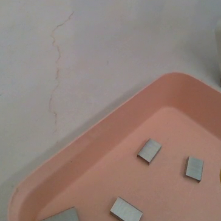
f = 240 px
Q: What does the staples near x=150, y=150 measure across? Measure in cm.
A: 1.2 cm
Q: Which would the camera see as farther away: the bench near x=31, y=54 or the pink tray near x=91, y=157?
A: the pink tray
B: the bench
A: B
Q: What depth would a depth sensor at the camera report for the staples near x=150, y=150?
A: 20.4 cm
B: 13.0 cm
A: A
